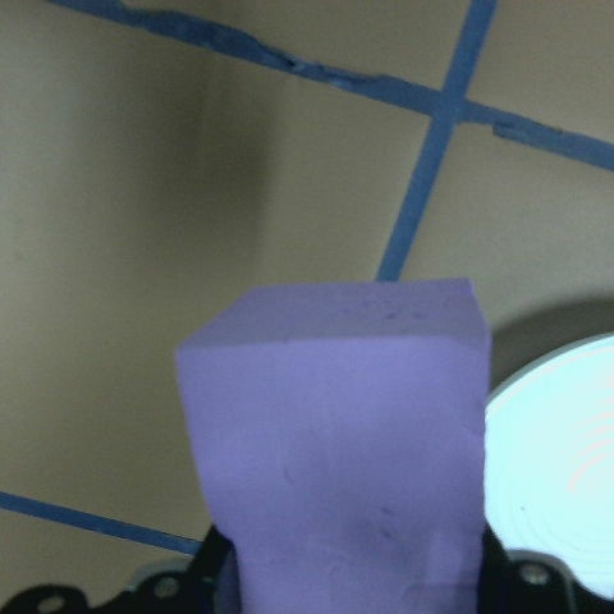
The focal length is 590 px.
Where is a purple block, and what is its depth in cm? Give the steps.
Location: (335, 397)
Edge pixels: (192, 446), (482, 446)
Size in pixels = 482 - 192 = 290 px
Actual size ≈ 5.7 cm
Depth = focal length · actual size / size in pixels = 590 · 5.7 / 290 = 11.6 cm
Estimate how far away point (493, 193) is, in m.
0.244
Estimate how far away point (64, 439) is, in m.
0.286
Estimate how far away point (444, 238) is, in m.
0.251
